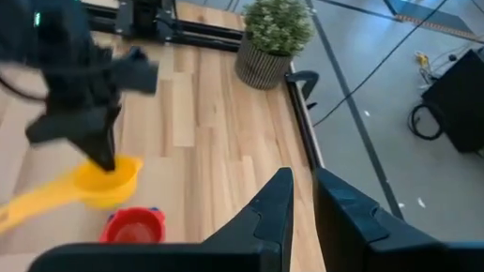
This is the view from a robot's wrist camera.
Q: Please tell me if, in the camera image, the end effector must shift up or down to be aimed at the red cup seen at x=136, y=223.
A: Down
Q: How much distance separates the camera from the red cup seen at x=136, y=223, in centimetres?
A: 45.9cm
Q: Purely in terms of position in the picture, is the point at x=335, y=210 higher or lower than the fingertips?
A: Lower
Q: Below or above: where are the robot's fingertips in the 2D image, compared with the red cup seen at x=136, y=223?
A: Above
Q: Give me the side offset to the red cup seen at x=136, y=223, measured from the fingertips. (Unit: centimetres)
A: Left: 22.4cm
